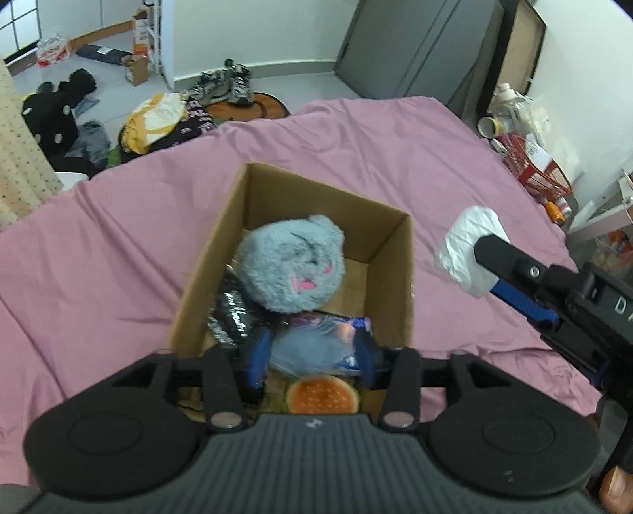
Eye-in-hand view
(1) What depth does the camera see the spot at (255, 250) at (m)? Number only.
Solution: 0.222
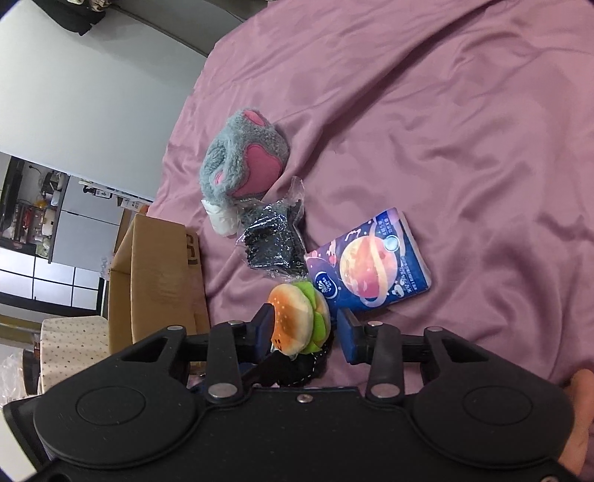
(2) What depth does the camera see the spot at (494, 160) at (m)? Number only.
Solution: 0.131
